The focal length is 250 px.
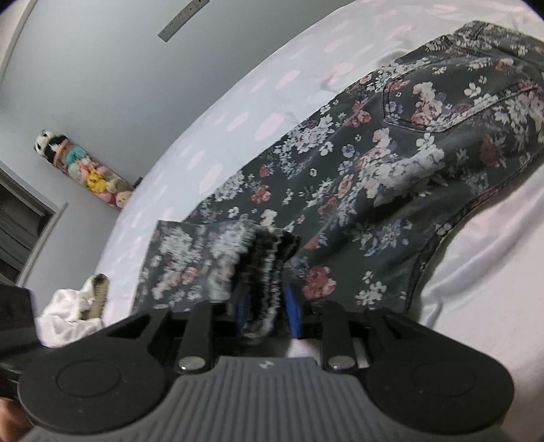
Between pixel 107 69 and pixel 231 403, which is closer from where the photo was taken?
pixel 231 403

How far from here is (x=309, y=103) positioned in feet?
1.141

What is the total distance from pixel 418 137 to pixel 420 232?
0.241 ft

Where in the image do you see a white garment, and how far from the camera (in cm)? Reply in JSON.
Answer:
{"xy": [68, 312], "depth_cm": 51.0}

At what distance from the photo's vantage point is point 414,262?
12.7 cm

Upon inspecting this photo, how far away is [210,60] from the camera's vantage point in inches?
57.65

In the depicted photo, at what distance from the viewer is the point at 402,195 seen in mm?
138

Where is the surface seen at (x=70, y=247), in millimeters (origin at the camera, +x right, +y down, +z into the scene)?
(-1564, 157, 1586)

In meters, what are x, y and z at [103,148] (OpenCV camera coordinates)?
(-1.393, -0.681, 1.767)

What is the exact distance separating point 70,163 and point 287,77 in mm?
2128

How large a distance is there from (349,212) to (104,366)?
150 mm

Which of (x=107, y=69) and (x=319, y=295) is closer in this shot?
(x=319, y=295)

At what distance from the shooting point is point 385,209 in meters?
0.145

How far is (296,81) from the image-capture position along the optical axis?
1.473 ft

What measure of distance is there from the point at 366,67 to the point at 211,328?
1.242 feet

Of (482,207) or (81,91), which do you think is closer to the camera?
(482,207)

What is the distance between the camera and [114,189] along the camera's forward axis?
77.14 inches

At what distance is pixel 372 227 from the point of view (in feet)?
0.497
